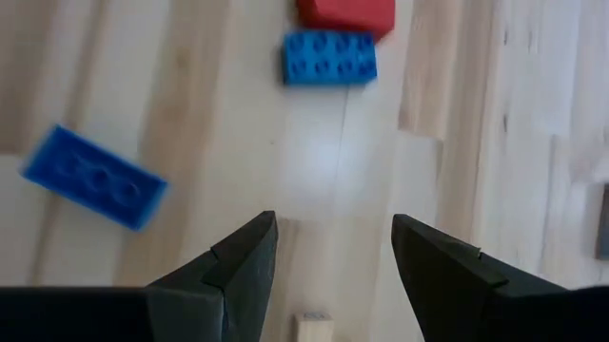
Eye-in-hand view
Gripper direction (vertical, image) to get closer to the red block at <360, 15>: up.
the on-screen vertical direction for getting the red block at <360, 15> to the blue block at <72, 167> is down
If the robot picked up the blue block at <72, 167>, it would carry it to the red block at <360, 15> by moving it to the right in the frame.
